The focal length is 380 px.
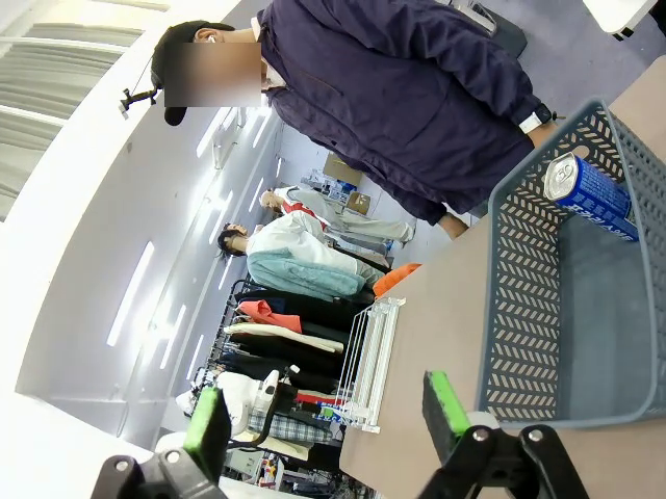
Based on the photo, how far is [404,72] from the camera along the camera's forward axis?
23.28 inches

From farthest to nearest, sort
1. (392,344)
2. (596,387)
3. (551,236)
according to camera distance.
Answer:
1. (392,344)
2. (551,236)
3. (596,387)

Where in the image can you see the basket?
(510,303)

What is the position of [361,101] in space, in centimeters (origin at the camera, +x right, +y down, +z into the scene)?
(6.2, -28.9, 64.4)

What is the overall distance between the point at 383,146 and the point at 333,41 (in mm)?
221

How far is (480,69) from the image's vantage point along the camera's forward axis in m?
0.54

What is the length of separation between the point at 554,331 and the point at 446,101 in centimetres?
42.0

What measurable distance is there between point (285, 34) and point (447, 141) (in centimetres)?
35.8

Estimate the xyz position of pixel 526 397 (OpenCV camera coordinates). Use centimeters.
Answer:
(24.4, 16.7, 40.2)

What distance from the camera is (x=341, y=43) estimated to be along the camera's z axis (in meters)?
0.58

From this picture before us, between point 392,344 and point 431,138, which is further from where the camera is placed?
point 392,344

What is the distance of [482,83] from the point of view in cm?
54.5

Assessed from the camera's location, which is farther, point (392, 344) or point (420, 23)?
point (392, 344)

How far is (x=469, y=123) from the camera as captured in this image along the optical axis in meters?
0.62

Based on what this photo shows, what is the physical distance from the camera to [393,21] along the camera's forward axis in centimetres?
52.2

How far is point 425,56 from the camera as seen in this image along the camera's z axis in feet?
1.82

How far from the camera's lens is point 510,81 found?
529 millimetres

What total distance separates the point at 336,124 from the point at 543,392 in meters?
0.60
